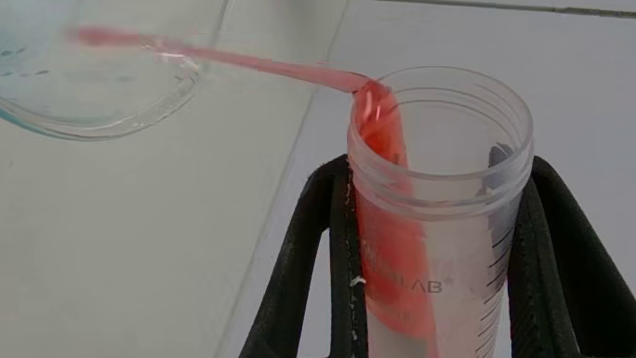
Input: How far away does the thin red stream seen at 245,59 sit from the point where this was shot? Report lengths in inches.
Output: 13.0 in
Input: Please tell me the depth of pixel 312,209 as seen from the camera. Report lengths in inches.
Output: 4.6 in
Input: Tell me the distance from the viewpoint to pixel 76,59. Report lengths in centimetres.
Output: 23.3 cm
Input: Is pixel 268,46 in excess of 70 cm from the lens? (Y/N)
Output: N
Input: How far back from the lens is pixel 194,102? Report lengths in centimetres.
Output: 30.0 cm
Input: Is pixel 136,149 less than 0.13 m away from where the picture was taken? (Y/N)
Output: N
